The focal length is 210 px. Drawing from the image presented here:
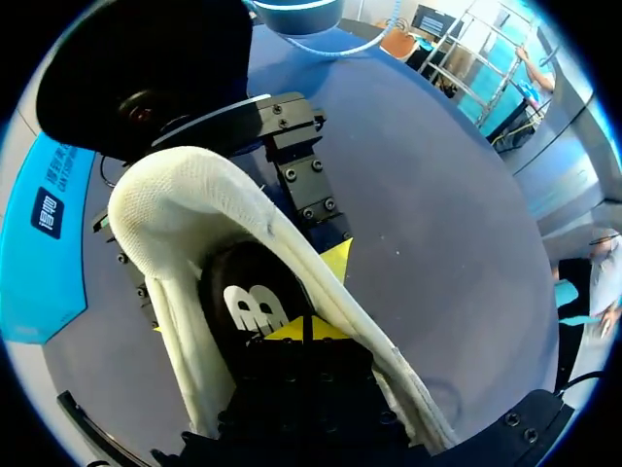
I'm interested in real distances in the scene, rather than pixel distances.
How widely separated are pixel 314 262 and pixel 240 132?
5.9 centimetres

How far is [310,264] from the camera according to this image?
2.57 inches

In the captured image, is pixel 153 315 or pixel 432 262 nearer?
pixel 153 315

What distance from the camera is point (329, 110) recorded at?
208mm

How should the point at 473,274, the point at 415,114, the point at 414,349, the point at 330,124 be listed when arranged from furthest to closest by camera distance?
the point at 415,114 → the point at 330,124 → the point at 473,274 → the point at 414,349

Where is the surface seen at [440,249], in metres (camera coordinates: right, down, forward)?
(0.122, 0.010, 0.162)

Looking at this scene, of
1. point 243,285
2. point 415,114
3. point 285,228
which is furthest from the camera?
point 415,114

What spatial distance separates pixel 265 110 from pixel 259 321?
10.7 cm

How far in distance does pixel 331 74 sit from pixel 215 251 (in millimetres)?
303

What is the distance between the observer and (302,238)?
0.213 feet

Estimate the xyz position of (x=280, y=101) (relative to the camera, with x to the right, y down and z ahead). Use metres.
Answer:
(-0.012, -0.059, 0.074)

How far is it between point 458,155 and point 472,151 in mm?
49

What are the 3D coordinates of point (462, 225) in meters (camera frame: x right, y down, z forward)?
(0.160, -0.014, 0.172)

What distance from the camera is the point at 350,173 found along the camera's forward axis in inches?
7.09

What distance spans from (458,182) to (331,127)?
0.160 metres

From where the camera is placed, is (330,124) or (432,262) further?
(330,124)

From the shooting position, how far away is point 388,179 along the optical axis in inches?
7.13

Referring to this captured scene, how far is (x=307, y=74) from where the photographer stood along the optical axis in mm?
237

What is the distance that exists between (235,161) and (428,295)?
0.212 metres

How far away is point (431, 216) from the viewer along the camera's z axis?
0.172m

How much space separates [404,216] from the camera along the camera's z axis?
17.0 centimetres

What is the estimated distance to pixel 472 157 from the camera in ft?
0.683

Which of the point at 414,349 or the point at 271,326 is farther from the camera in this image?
the point at 414,349
